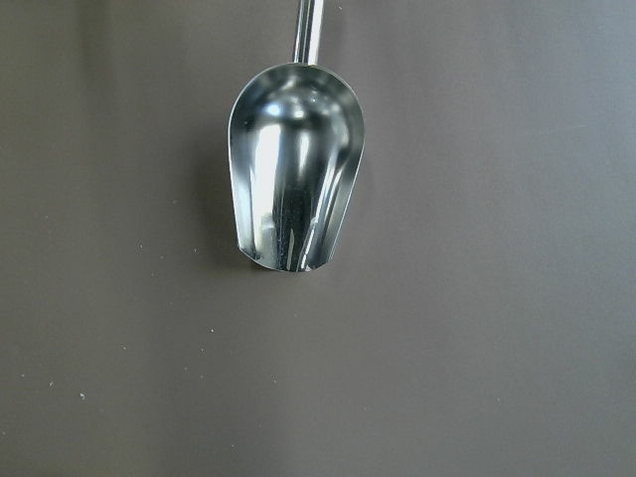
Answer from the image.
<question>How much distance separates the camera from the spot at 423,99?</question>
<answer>Approximately 36.1 centimeters</answer>
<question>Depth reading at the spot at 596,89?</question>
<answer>Approximately 35.3 centimeters</answer>
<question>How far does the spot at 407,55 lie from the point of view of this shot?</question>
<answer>Approximately 36.5 centimeters</answer>
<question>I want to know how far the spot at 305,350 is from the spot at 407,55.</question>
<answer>Approximately 24.5 centimeters</answer>
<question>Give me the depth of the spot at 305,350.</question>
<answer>Approximately 34.9 centimeters</answer>
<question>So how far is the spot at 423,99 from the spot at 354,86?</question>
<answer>Approximately 5.6 centimeters</answer>
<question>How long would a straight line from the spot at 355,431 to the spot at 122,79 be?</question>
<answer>Approximately 33.5 centimeters</answer>
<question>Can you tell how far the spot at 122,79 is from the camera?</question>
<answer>Approximately 37.8 centimeters</answer>
